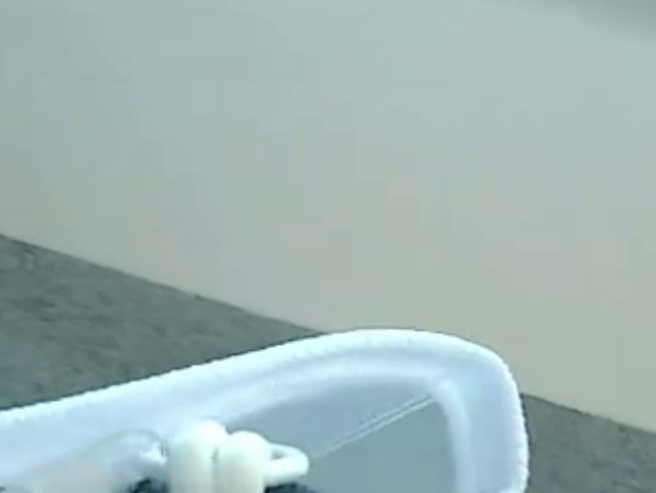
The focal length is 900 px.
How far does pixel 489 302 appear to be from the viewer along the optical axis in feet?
1.726

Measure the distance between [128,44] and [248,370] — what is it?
38.6 centimetres

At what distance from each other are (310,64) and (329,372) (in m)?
0.357

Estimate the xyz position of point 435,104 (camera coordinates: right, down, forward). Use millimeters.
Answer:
(57, -74, 488)

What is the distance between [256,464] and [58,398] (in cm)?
31.5

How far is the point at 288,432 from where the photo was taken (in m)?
0.149

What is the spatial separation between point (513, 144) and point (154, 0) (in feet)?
0.671

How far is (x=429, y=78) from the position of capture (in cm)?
48.4

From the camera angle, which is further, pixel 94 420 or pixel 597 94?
pixel 597 94

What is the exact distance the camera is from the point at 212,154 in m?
0.515

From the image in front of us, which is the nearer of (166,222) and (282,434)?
(282,434)

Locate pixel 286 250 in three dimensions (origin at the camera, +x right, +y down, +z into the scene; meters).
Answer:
(-0.025, 0.002, 0.532)

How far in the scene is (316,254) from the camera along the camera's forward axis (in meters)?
0.530

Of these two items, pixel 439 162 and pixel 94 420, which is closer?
pixel 94 420

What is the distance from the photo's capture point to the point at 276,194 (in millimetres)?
520

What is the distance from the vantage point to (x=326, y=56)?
0.486 metres

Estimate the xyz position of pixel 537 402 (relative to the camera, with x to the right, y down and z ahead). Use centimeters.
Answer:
(11.8, 8.8, 50.6)

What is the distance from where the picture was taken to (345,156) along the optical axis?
50.6 cm

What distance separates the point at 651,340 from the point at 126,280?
0.996ft

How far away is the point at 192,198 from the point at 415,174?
5.12 inches

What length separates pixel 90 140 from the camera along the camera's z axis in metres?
0.522
